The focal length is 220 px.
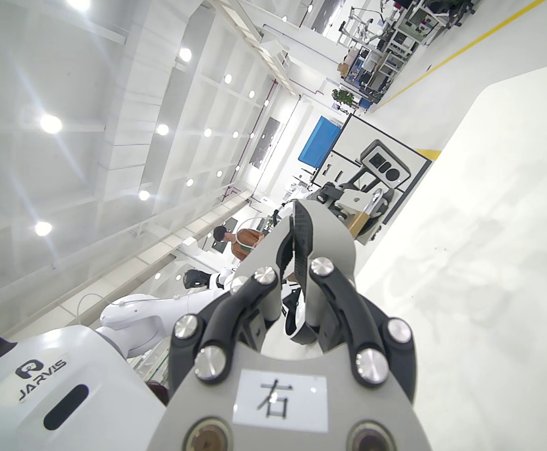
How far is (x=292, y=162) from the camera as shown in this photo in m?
6.710

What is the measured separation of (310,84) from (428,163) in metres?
5.585

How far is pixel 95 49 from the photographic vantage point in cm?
235.9

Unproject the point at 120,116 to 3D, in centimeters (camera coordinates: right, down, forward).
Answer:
(-219.2, -156.6, 302.0)

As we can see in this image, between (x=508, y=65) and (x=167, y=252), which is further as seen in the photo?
(x=167, y=252)

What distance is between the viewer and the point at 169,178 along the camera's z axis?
472.5 centimetres

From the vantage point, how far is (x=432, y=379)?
27.3cm

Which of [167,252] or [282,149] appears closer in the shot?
[167,252]

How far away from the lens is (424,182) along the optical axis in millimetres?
513

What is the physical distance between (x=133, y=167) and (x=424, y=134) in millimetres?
4445

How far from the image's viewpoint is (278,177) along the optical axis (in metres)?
6.852

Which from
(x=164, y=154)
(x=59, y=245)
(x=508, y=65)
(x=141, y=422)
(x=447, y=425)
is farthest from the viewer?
(x=164, y=154)

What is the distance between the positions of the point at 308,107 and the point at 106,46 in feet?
16.965

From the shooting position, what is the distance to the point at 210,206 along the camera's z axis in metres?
6.680

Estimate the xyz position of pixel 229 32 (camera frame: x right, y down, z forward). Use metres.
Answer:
(-0.875, -3.843, 4.039)

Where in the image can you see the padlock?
(359,222)

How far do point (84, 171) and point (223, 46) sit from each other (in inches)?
136.07

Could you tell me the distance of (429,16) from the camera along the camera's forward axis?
11.804 feet
